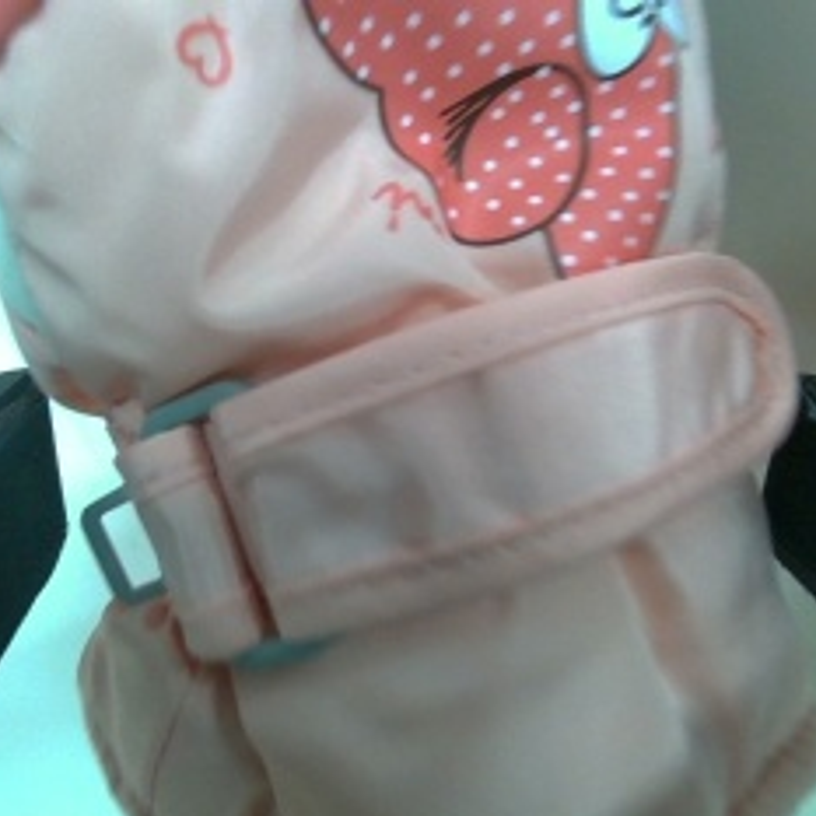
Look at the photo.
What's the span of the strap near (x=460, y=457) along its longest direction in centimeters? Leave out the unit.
6.1
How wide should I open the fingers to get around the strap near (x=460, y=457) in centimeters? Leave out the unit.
2.2
